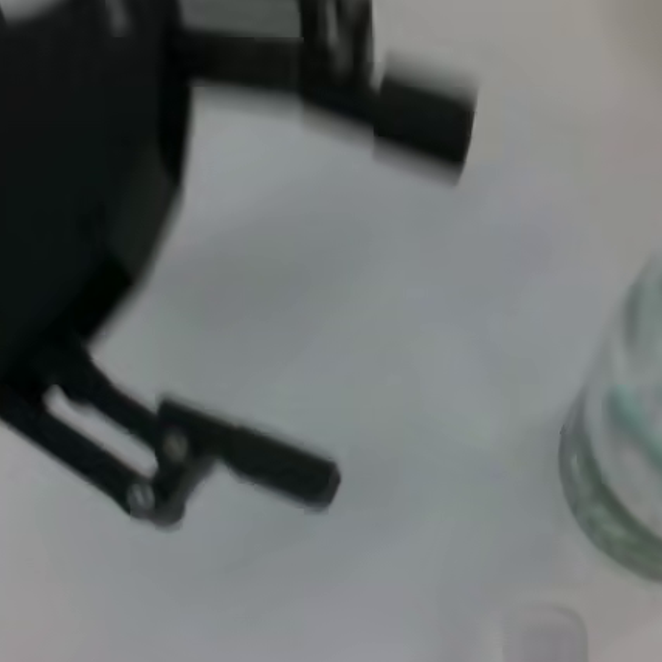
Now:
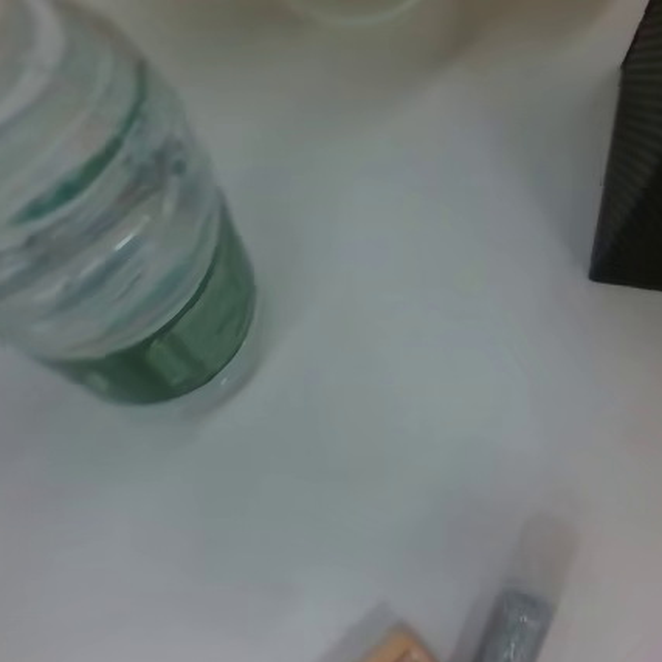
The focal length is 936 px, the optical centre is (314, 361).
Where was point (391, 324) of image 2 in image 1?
out of view
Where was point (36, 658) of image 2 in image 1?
out of view
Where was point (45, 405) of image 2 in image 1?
[506, 521]
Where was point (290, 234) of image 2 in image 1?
out of view
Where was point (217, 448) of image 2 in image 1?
out of view
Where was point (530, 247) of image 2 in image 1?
out of view
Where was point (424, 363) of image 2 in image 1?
out of view
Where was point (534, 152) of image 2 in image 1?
out of view
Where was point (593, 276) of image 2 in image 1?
out of view
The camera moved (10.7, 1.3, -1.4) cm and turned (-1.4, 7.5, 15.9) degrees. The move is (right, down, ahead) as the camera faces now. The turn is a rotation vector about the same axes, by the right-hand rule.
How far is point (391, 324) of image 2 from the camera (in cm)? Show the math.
Same point in image 1: out of view, so can't triangulate
Depth by eye ≈ 27.4 cm
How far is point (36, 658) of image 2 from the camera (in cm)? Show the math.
Same point in image 1: out of view, so can't triangulate
Depth by eye ≈ 25.9 cm
